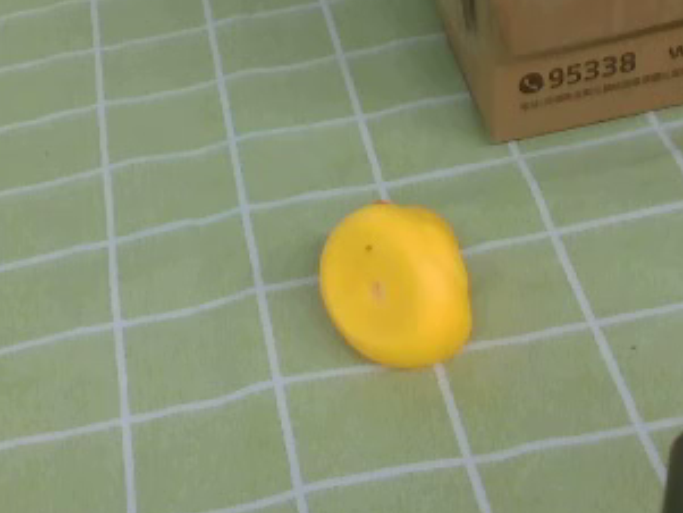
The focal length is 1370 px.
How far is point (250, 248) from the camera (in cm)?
48.2
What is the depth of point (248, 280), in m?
0.469
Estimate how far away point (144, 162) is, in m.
0.532
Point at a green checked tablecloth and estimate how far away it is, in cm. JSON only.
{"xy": [148, 371], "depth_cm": 44.7}
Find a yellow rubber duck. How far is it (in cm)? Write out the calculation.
Position in the image: (395, 282)
Opposite edges: (394, 205), (394, 366)
Apparent size = 366 - 205 = 161 px
Real size: about 5.1 cm
Distance from the camera = focal length * real size / apparent size = 1370 * 5.1 / 161 = 43.4 cm
